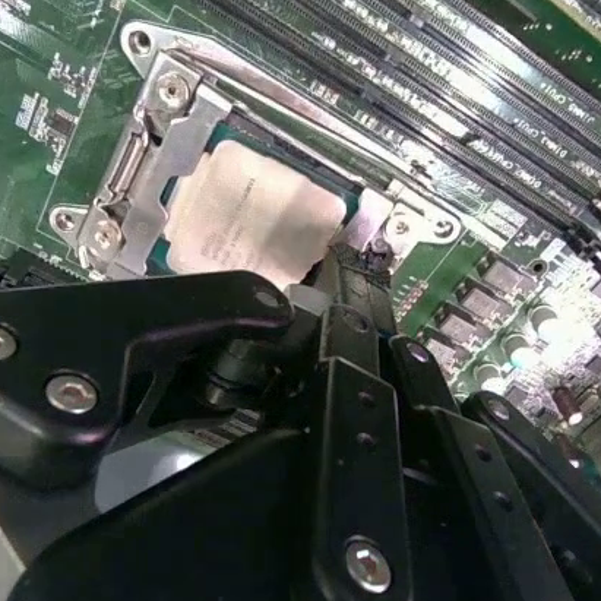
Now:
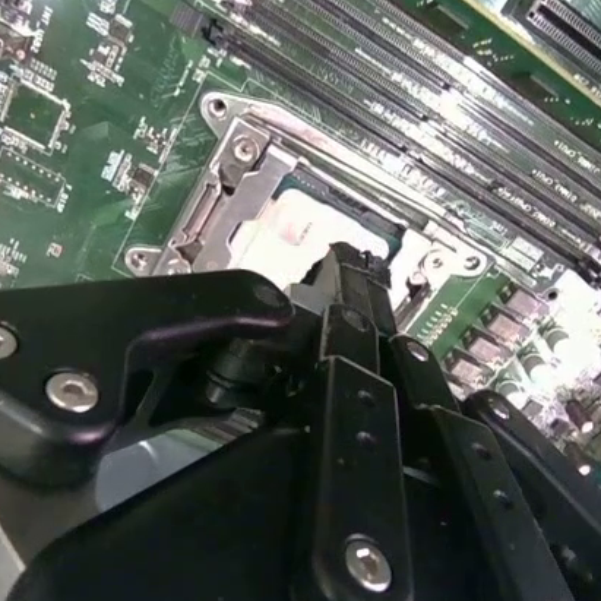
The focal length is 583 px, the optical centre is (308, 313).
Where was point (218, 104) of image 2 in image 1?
[142, 38]
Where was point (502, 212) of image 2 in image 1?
[478, 170]
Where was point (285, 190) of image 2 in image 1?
[222, 141]
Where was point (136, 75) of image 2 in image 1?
[44, 1]
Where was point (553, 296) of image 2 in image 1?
[538, 268]
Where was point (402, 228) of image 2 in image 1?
[360, 187]
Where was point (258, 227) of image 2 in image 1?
[192, 184]
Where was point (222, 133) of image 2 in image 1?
[147, 72]
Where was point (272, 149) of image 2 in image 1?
[203, 91]
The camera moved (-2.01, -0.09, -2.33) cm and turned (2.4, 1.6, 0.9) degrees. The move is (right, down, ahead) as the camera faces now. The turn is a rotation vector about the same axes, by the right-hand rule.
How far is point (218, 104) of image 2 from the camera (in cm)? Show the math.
Match in image 1: (142, 38)
Lens distortion: small
Corrected for the turn = (142, 38) rotated by (-2.4, -1.6, -0.9) degrees = (123, 68)
Disparity in x = 123 - 218 = -95 px
Pixels from centre = 123 - 308 = -185 px
Depth = (focal length * move right - pixels from centre * move ahead) / disparity = (583 * (-2.01) - (-185) * (-2.33)) / (-95) = (-1171.83 - 431.05) / (-95) = -1602.88 / (-95) = 16.9 cm
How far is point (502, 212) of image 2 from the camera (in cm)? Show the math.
Match in image 1: (478, 170)
Lens distortion: small
Corrected for the turn = (478, 170) rotated by (-2.4, -1.6, -0.9) degrees = (457, 194)
Disparity in x = 457 - 502 = -45 px
Pixels from centre = 457 - 308 = 149 px
Depth = (focal length * move right - pixels from centre * move ahead) / disparity = (583 * (-2.01) - 149 * (-2.33)) / (-45) = (-1171.83 - (-347.17)) / (-45) = -824.66 / (-45) = 18.3 cm
